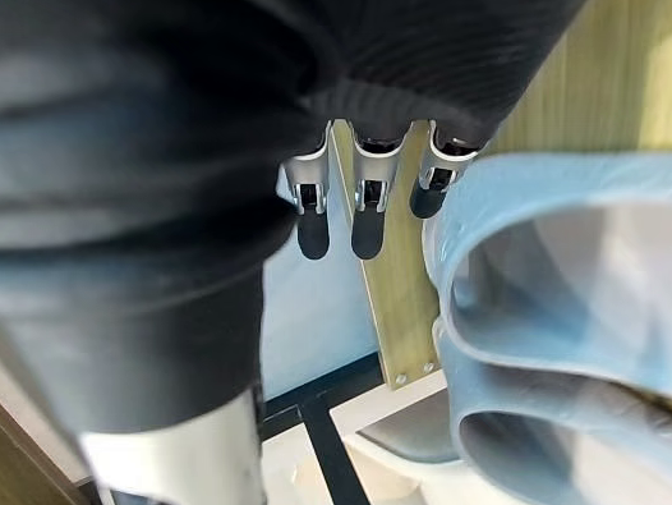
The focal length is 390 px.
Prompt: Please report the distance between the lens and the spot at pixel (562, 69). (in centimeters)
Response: Looks like 13.7 centimeters.

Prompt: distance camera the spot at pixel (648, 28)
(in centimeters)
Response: Somewhere near 11.0 centimeters.

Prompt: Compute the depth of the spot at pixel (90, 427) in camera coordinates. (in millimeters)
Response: Its depth is about 51 millimeters.

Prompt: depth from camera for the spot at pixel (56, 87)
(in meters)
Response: 0.036 meters.

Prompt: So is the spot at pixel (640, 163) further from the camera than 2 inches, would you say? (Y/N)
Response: Y

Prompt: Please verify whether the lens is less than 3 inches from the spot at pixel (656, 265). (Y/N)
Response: N

